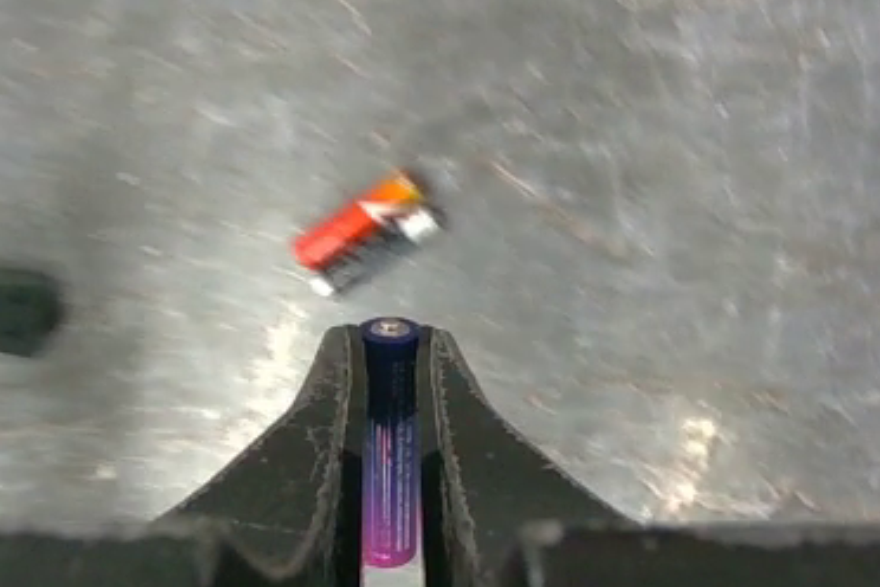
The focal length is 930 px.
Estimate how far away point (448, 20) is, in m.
0.29
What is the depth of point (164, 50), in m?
0.31
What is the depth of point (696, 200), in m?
0.27
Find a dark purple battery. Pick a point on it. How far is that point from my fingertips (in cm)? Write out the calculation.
Where the fingertips would meet: pixel (391, 351), depth ~ 14.9 cm
Dark purple battery: pixel (391, 448), depth ~ 13.6 cm
Ahead = object depth - fingertip depth = 13.6 - 14.9 = -1.3 cm
Right of the fingertips ~ 0.0 cm
Down from the fingertips ~ 1.3 cm
Distance = sqrt(ahead**2 + right**2 + down**2) = sqrt((-1.3)**2 + 0.0**2 + 1.3**2) = 1.8 cm
